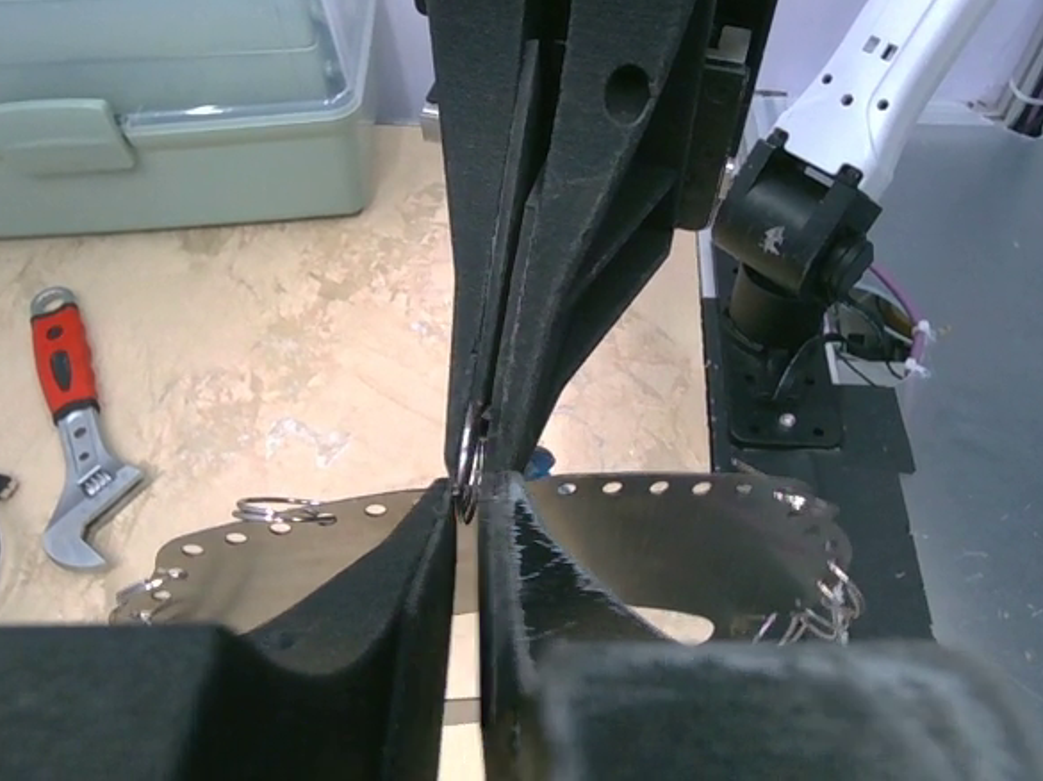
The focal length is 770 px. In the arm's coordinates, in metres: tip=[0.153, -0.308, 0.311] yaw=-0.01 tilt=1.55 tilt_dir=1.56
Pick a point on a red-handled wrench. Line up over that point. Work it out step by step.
Red-handled wrench: at (106, 478)
Where the gripper would land: (478, 485)
Error right in the picture ≈ -0.267 m
Error up in the picture ≈ 0.178 m
Picture right, in the arm's axes = (cos(yaw), sin(yaw)) = (cos(-0.01), sin(-0.01)) = (1.000, -0.010)
Picture up, in the arm's axes = (-sin(yaw), cos(yaw)) = (0.010, 1.000)
Move = error right × picture right + error up × picture up = -0.267 × (1.000, -0.010) + 0.178 × (0.010, 1.000) = (-0.265, 0.181) m
New position = tip + move = (0.153, -0.308) + (-0.265, 0.181) = (-0.112, -0.127) m
Length of the move = √((-0.265)² + 0.181²) = 0.321 m
Already lined up (within 0.02 m)? 0.321 ≥ 0.02, so no
